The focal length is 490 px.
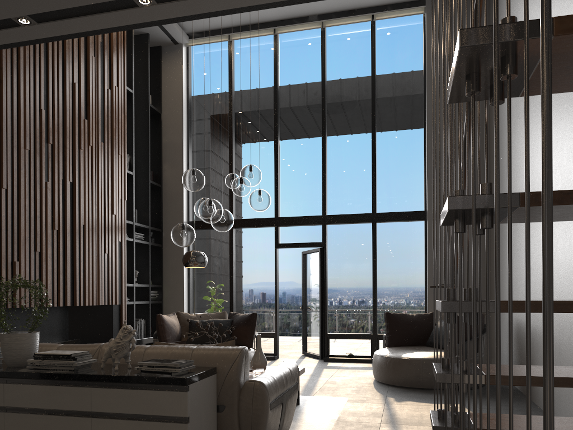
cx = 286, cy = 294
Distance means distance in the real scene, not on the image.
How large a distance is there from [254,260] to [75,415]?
6.35 meters

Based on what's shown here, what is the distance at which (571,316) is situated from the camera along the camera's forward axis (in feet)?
12.8

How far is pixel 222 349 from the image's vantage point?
299 cm

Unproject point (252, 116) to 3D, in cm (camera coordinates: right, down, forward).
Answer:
(-62, -325, 892)

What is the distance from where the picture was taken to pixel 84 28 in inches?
109

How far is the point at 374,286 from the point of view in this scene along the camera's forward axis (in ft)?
27.2

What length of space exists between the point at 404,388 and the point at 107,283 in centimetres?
440

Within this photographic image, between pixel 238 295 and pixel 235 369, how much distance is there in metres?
6.11

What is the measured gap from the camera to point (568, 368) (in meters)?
1.57

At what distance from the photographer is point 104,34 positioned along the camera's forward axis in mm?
7078

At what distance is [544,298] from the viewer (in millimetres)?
424

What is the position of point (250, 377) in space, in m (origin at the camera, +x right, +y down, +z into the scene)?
(-0.33, 0.78, 4.61)

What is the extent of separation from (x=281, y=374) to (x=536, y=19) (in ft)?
9.07

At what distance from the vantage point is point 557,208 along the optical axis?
39.4 inches

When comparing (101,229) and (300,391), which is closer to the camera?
(300,391)

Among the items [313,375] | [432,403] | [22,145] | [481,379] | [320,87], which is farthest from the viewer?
[320,87]

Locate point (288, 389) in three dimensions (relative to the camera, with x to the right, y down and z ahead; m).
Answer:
(0.01, 0.66, 3.41)

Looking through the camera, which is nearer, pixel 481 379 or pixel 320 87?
pixel 481 379

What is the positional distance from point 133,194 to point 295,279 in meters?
18.8

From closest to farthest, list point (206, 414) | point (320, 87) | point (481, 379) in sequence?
point (481, 379)
point (206, 414)
point (320, 87)

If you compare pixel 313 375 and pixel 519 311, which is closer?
pixel 519 311

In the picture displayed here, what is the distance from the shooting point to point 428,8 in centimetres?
792

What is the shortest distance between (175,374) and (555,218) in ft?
6.73
